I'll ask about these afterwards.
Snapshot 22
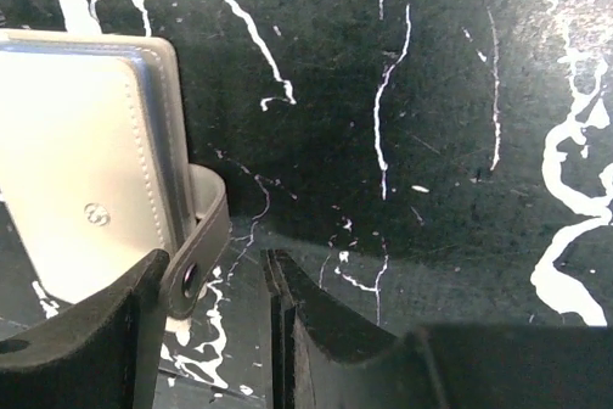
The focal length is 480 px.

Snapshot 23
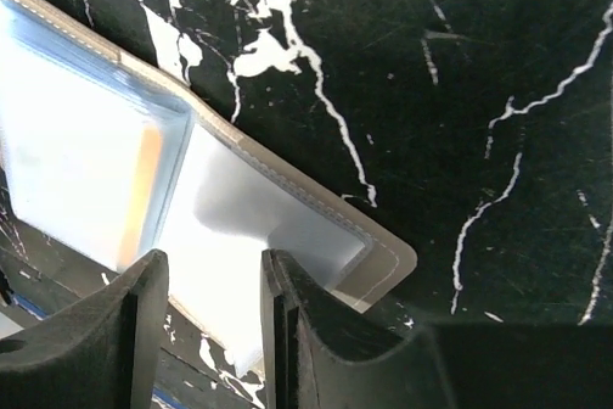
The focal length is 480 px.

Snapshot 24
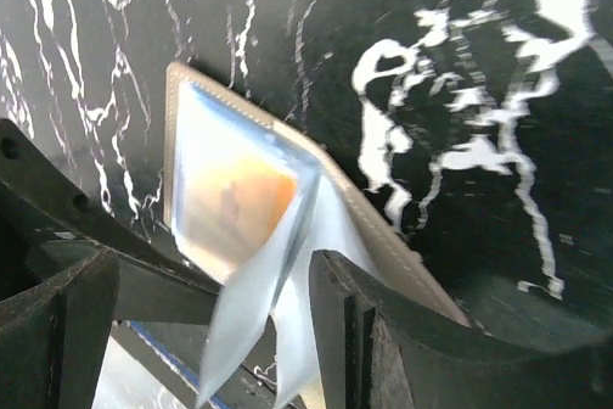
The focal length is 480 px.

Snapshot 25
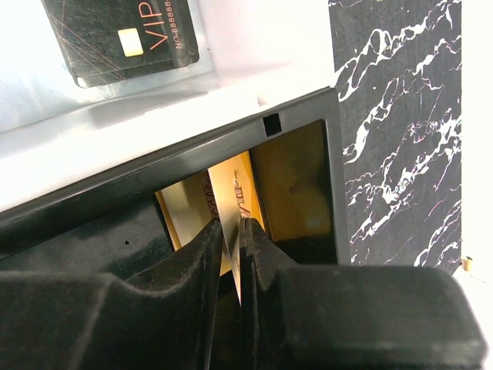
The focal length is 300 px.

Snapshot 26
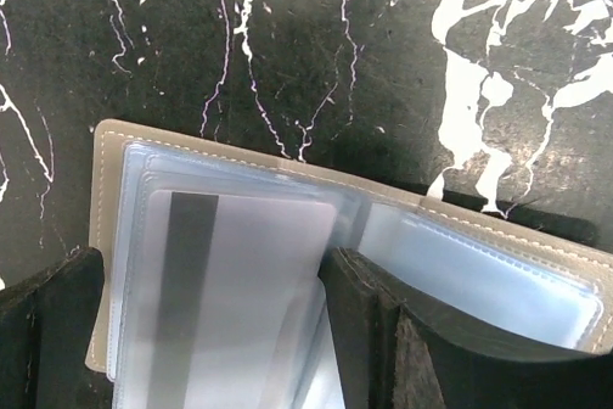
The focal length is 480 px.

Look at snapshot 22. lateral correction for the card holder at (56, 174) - Left.
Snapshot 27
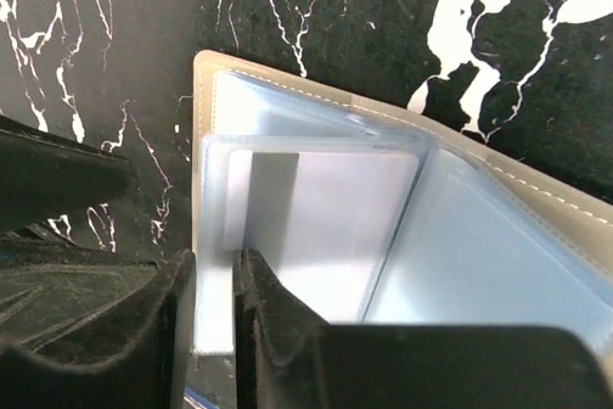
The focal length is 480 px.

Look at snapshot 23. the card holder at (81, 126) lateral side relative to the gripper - Left.
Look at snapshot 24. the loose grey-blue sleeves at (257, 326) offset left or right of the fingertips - Right: 15 mm.
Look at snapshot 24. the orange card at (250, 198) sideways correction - Right: 14 mm.
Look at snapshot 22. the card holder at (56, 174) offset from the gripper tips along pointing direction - 21 mm.
